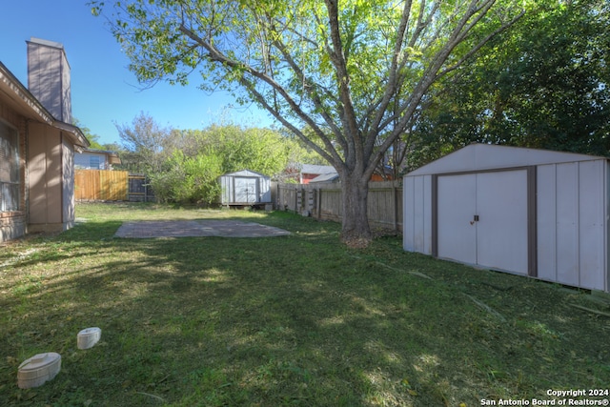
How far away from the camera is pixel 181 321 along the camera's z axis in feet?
9.77

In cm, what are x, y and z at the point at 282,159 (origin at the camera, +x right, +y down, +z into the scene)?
(-151, -296, 2180)

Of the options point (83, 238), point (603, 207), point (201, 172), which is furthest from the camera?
point (201, 172)

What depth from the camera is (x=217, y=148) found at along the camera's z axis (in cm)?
2141

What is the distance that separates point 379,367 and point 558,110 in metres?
8.10

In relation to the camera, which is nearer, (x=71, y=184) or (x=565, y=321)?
(x=565, y=321)

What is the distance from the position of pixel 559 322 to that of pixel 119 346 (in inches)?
161

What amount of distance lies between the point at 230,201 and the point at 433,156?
426 inches

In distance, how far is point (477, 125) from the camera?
29.6ft

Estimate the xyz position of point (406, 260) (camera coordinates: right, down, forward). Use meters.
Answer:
(1.81, 1.02, 5.76)

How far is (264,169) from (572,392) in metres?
19.6

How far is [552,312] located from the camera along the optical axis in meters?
3.52

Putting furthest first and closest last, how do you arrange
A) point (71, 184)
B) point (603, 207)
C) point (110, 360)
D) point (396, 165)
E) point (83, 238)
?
point (396, 165) > point (71, 184) > point (83, 238) > point (603, 207) > point (110, 360)

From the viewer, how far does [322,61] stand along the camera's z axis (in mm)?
7621

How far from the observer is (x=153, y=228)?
9203 millimetres

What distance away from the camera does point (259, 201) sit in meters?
18.0

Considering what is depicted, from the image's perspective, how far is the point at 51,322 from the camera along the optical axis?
114 inches

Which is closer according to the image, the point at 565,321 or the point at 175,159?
the point at 565,321

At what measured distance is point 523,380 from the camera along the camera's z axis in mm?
2211

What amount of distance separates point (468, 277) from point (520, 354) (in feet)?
7.21

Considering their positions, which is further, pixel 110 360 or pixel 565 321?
pixel 565 321

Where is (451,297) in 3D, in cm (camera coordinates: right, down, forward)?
(166, 107, 367)

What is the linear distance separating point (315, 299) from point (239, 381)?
1.66m
